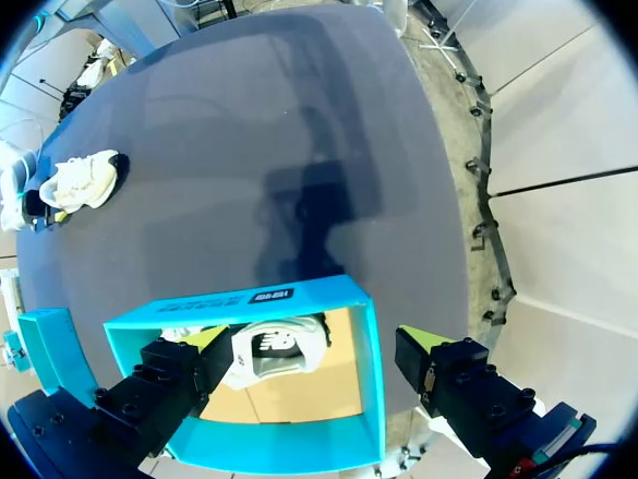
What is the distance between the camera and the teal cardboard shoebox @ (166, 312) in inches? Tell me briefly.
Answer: Somewhere near 10.0 in.
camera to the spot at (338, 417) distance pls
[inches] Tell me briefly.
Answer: Somewhere near 14.0 in.
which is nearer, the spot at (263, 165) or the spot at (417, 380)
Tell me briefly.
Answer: It looks like the spot at (417, 380) is nearer.
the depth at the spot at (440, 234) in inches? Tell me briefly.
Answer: Approximately 14.5 in.
